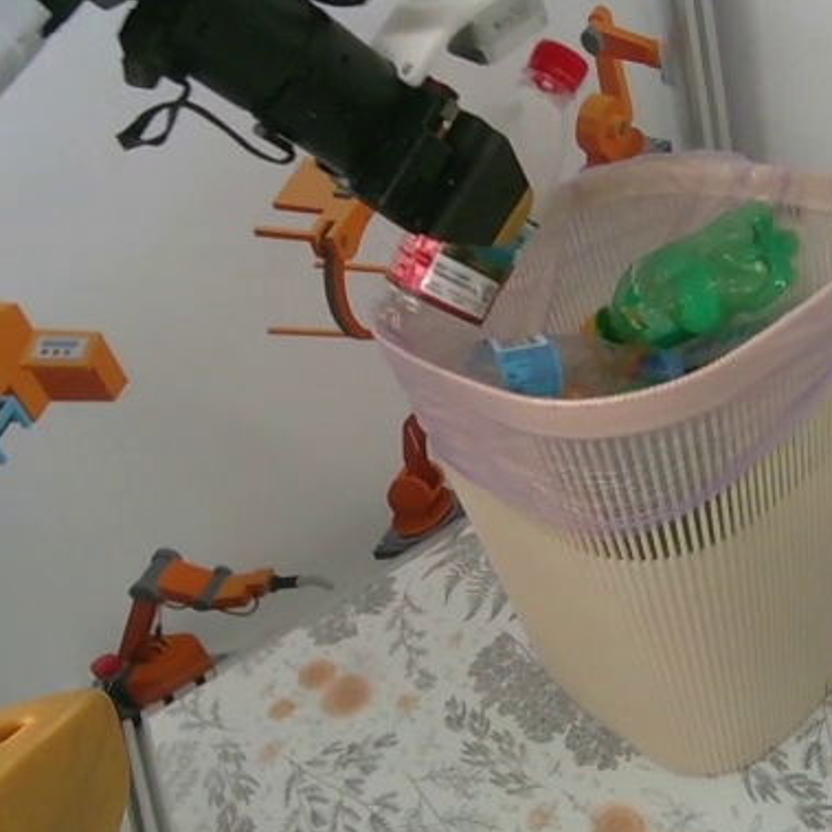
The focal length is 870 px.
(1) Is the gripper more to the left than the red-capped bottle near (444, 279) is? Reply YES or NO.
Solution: NO
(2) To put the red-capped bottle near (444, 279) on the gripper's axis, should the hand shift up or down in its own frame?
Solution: down
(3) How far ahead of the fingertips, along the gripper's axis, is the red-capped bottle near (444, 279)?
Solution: 38.3 centimetres
